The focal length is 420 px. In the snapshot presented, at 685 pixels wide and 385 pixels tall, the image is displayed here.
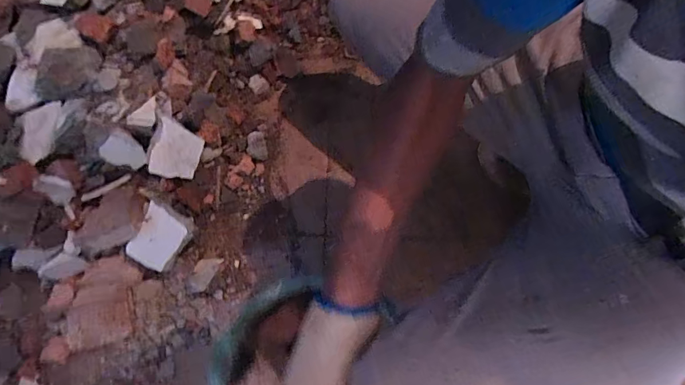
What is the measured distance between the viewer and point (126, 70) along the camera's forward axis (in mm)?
717

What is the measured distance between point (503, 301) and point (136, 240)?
55.7cm

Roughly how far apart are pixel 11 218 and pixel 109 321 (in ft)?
0.716

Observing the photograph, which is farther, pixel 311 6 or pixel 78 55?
pixel 311 6

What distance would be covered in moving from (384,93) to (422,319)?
0.608 meters

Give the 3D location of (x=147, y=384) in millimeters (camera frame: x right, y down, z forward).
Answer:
(-315, 309, 678)

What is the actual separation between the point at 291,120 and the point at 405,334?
2.009 ft

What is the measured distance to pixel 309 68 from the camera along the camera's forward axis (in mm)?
892

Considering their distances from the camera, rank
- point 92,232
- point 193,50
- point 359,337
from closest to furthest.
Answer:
point 359,337 → point 92,232 → point 193,50

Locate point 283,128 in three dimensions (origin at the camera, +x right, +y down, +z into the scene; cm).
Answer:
(-11.9, -13.1, 85.3)

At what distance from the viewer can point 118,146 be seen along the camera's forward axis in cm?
63.5

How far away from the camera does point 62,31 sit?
67.8 cm

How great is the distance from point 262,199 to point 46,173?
35.2cm

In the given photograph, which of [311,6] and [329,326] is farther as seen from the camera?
[311,6]

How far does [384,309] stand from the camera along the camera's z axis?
14.33 inches

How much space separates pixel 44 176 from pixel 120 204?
13.5 cm

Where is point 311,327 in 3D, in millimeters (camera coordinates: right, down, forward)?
(-26, 114, 355)

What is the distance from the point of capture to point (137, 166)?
27.60 inches

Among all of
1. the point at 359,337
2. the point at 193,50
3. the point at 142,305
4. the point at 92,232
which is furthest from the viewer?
the point at 193,50

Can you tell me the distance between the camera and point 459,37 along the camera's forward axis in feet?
1.161

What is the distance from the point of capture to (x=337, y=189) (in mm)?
777

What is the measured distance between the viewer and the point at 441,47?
368mm

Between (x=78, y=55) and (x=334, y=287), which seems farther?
(x=78, y=55)
